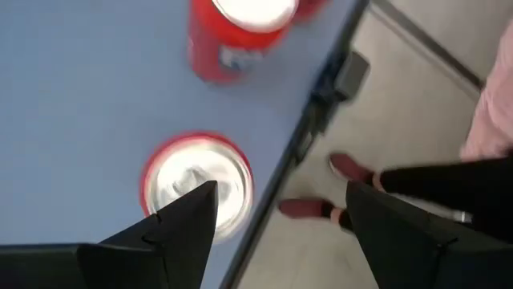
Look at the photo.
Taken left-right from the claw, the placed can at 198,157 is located 4.1 centimetres to the left.
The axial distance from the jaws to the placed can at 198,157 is 2.6 centimetres.
